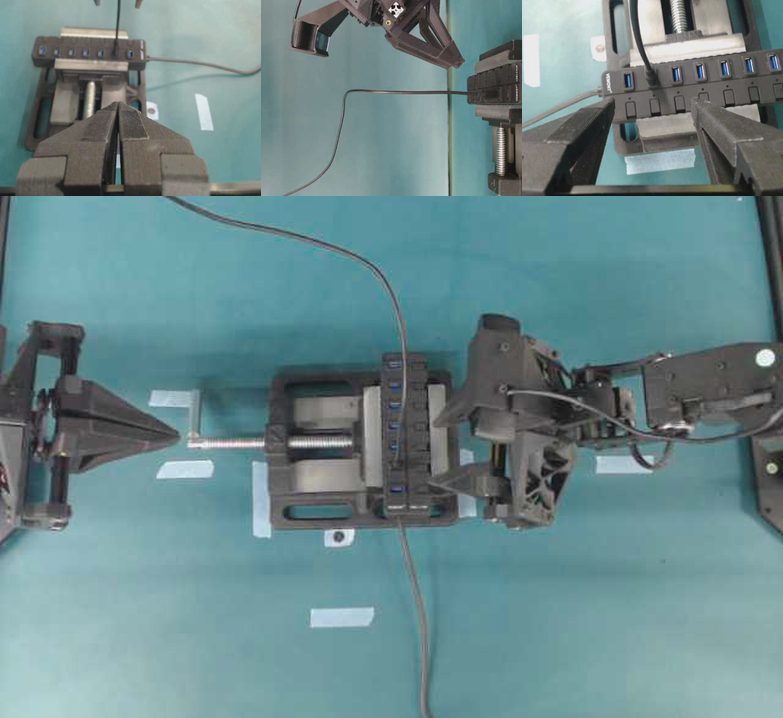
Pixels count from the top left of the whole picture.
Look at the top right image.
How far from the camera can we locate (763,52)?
22.4 centimetres

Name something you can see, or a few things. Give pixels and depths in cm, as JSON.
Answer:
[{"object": "hub", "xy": [750, 84], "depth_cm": 22.0}, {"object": "USB", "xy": [651, 79], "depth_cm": 20.9}]

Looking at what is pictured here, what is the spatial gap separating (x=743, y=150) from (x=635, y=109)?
14.4cm

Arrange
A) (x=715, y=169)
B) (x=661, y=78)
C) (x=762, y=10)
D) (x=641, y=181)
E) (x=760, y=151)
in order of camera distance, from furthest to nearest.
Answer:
(x=762, y=10) → (x=641, y=181) → (x=661, y=78) → (x=715, y=169) → (x=760, y=151)

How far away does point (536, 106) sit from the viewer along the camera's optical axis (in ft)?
0.953

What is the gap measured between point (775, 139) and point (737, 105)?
132mm

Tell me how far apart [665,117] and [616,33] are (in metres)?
0.132

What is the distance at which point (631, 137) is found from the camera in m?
0.273

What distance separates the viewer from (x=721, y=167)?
4.88 inches

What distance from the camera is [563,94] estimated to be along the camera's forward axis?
29.0 centimetres

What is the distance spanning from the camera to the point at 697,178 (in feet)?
0.858

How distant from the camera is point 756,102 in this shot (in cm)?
22.0

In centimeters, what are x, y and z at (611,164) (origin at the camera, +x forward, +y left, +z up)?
(27.1, 4.0, -6.5)

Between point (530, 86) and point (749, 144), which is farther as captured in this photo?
point (530, 86)

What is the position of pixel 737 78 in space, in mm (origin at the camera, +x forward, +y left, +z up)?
(221, -72, 19)

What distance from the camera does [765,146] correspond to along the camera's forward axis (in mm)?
85

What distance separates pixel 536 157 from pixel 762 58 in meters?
0.200

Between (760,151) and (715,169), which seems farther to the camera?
(715,169)
